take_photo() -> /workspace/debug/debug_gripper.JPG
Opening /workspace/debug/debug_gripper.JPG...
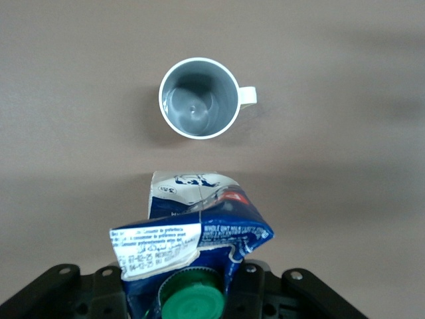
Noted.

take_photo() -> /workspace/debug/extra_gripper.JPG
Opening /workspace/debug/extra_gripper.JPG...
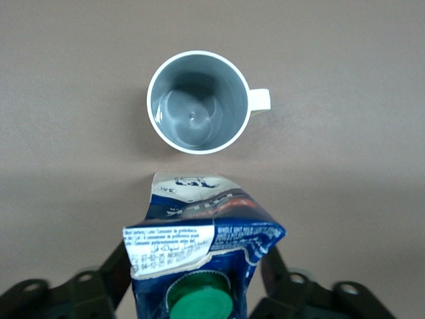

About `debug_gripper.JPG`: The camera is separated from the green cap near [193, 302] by 4.2 inches.
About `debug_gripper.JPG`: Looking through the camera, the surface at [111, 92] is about 13.0 inches away.
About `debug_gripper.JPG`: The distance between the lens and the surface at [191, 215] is 4.2 inches.
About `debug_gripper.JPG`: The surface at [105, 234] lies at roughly 13.6 inches from the camera.
